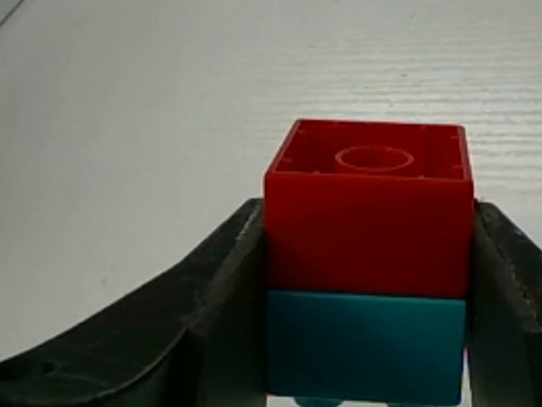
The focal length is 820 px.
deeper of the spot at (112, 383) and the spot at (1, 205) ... the spot at (1, 205)
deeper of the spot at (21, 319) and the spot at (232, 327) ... the spot at (21, 319)
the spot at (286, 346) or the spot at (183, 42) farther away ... the spot at (183, 42)
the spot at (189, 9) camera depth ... 390 millimetres
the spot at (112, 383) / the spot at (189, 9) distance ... 337 millimetres
